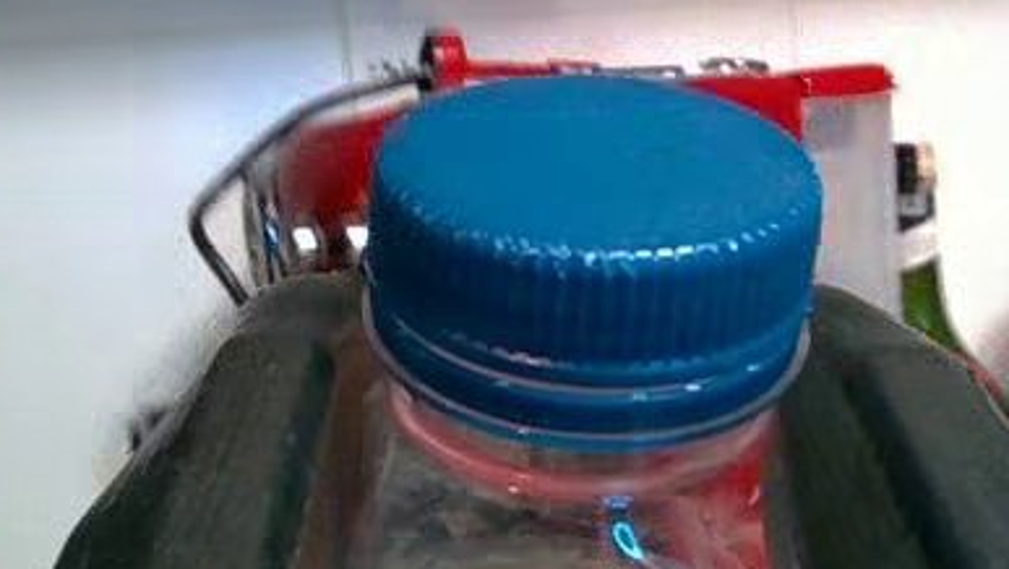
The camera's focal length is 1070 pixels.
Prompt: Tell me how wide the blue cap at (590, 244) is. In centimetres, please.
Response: 2.8cm

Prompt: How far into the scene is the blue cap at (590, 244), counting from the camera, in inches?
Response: 2.4in

